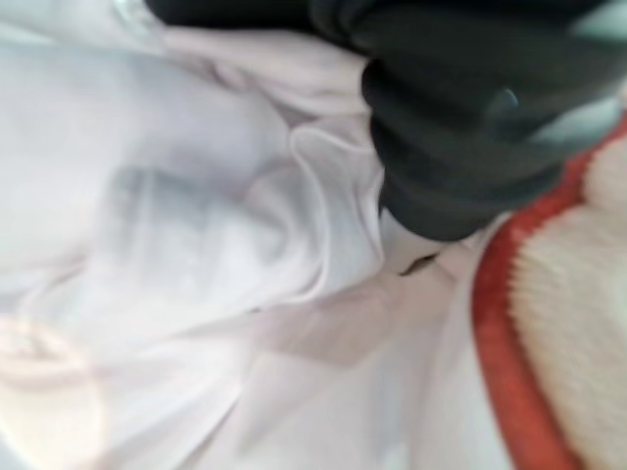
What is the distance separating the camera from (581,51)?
0.09 m

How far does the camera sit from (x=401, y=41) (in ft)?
0.27

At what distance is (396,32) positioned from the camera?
0.07m

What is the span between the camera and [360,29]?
7.2 centimetres
